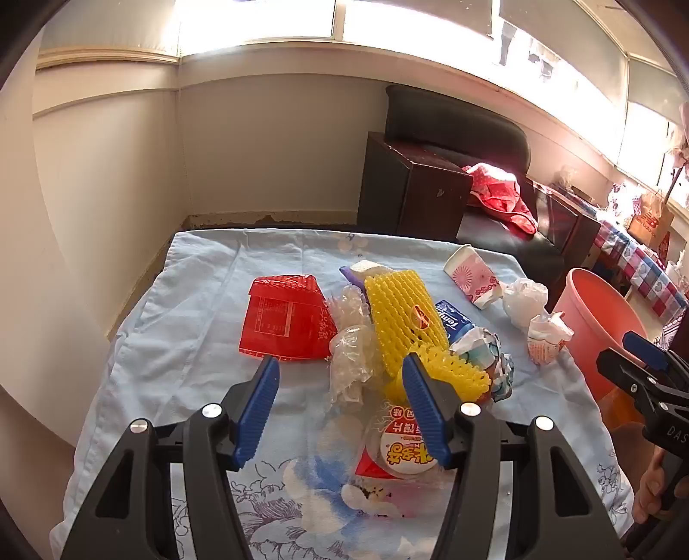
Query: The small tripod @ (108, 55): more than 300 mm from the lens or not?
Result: This image doesn't seem to have a small tripod in it.
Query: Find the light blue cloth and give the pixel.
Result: (181, 345)
